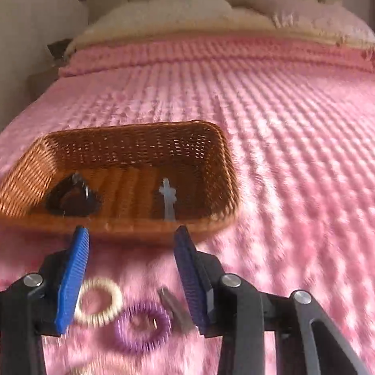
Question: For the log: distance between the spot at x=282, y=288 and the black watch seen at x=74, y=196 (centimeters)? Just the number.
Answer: 25.5

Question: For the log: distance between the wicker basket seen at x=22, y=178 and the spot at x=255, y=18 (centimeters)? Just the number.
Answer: 112.1

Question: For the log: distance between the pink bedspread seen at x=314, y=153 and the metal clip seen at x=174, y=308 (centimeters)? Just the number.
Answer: 32.8

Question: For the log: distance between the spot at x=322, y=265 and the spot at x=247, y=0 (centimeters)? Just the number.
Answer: 153.1

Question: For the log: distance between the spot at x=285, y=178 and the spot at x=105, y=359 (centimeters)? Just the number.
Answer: 31.5

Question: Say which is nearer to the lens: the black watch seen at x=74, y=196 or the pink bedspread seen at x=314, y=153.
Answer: black watch

